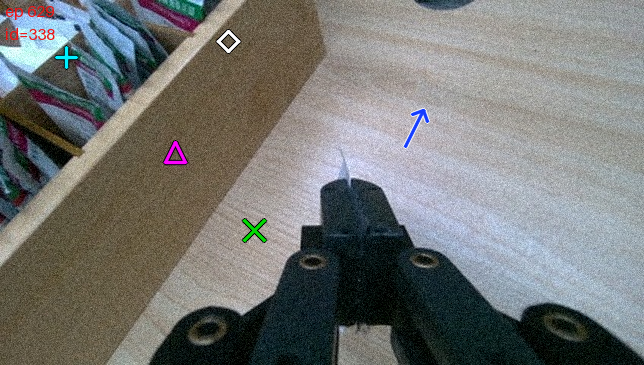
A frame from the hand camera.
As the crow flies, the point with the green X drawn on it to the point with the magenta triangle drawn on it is 57 mm.
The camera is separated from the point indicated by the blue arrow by 196 mm.
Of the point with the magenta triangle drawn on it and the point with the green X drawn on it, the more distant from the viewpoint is the point with the green X drawn on it.
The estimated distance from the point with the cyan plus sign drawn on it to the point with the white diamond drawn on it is 87 mm.
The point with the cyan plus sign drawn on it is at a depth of 168 mm.
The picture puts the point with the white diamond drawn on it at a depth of 157 mm.
